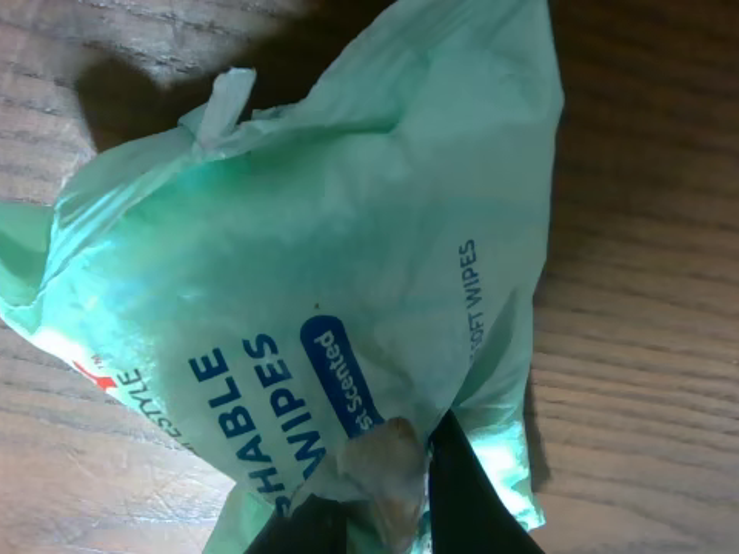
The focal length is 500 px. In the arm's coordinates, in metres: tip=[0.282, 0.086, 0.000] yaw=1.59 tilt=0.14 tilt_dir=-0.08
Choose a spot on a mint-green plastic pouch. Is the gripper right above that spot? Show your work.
Mint-green plastic pouch: pixel (273, 270)
Spot straight below the gripper: (370, 398)
Offset right in the image ≈ -0.013 m
Offset up in the image ≈ 0.045 m
Image right, in the arm's axes = (cos(yaw), sin(yaw)) = (cos(1.59), sin(1.59)) = (-0.019, 1.000)
Image up, in the arm's axes = (-sin(yaw), cos(yaw)) = (-1.000, -0.019)
Move = offset right × image right + offset up × image up = -0.013 × (-0.019, 1.000) + 0.045 × (-1.000, -0.019) = (-0.045, -0.014) m
New position = tip + move = (0.282, 0.086) + (-0.045, -0.014) = (0.237, 0.072) m
Distance to move = √((-0.045)² + (-0.014)²) = 0.047 m
Lined up (within 0.02 m)? 0.047 ≥ 0.02, so no
